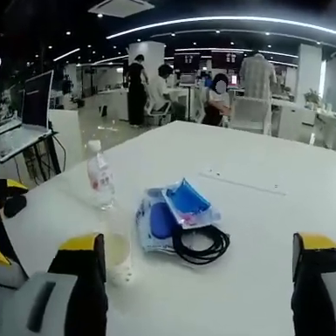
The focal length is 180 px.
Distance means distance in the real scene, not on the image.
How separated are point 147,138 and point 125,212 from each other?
561 mm

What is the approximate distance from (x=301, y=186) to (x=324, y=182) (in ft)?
0.419

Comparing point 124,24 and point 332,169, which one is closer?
point 332,169

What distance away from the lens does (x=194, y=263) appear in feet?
0.981

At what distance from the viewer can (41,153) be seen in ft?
5.226

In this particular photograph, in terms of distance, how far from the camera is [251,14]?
103.25 inches

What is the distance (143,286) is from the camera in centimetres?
27.1

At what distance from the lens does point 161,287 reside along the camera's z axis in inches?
10.60

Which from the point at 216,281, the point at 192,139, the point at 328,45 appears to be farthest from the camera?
the point at 328,45

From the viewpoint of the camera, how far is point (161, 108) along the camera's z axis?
9.951ft

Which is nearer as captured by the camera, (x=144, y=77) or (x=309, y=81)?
(x=144, y=77)

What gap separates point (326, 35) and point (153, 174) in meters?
5.575

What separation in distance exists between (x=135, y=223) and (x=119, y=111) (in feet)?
15.379

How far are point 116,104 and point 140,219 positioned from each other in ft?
15.804

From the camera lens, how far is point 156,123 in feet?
10.787

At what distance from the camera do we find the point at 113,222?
419 mm

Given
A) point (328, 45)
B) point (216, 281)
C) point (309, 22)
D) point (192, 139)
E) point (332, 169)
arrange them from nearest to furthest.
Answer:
point (216, 281), point (332, 169), point (192, 139), point (309, 22), point (328, 45)

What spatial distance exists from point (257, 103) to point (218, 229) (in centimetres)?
241.6

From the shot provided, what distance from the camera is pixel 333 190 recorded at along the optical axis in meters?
0.440

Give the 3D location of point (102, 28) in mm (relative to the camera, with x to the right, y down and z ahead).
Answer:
(-2136, -3973, 4053)

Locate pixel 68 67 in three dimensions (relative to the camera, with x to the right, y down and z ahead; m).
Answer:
(-3.529, -3.250, 4.915)

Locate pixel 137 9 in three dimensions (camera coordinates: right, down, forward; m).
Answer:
(-0.729, -2.931, 2.477)

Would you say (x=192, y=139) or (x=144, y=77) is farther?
(x=144, y=77)
